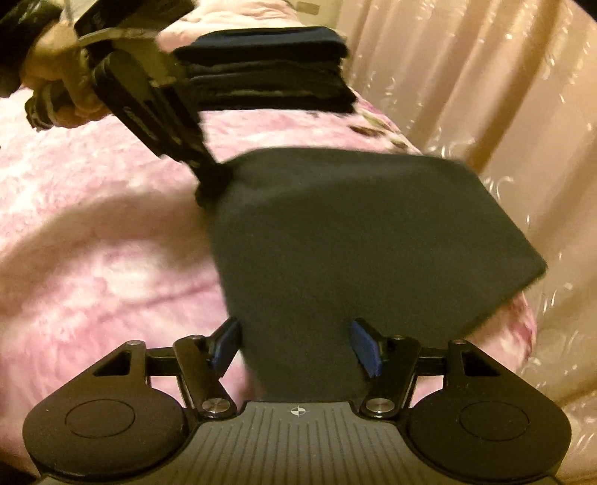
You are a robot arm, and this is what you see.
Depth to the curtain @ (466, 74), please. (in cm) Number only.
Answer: 69.1
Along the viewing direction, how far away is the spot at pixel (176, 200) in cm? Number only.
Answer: 30.2
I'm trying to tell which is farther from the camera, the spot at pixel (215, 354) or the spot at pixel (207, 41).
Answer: spot at pixel (207, 41)
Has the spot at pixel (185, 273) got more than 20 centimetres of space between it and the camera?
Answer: yes
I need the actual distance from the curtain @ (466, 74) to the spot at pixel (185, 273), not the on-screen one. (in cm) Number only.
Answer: 108.8
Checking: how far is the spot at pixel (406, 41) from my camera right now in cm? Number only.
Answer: 95.2
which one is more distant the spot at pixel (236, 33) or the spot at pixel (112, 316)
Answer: spot at pixel (236, 33)
